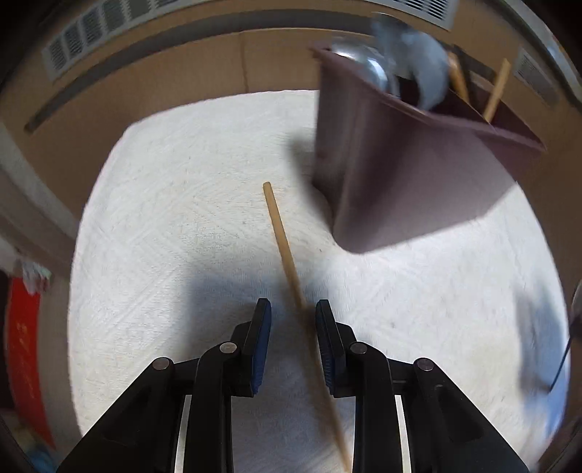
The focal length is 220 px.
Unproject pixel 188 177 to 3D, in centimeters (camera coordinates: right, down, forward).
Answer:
(-8.9, -5.9, 17.1)

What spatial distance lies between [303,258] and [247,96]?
0.232 metres

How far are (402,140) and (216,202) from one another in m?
0.134

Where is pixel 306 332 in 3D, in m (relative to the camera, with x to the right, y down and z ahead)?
(0.009, 0.049, 0.121)

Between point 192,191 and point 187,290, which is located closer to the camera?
point 187,290

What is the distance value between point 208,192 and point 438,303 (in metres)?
0.189

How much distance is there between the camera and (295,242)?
14.5 cm

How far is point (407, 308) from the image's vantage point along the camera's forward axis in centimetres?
12.7

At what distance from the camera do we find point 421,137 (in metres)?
0.062

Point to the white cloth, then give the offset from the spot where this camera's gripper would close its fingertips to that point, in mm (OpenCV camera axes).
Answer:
(164, 218), offset (-98, -56, 21)

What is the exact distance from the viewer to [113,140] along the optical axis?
0.259 m

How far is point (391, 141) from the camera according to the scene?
66 millimetres

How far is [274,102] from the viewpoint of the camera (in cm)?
22.7

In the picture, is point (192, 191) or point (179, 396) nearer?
point (179, 396)

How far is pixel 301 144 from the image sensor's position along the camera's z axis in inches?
7.46

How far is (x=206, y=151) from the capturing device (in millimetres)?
185

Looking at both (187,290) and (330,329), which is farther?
(187,290)

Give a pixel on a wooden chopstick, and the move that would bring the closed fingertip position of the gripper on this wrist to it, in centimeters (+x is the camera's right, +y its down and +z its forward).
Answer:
(287, 254), offset (-0.2, -2.9, 1.1)

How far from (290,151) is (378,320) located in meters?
0.152
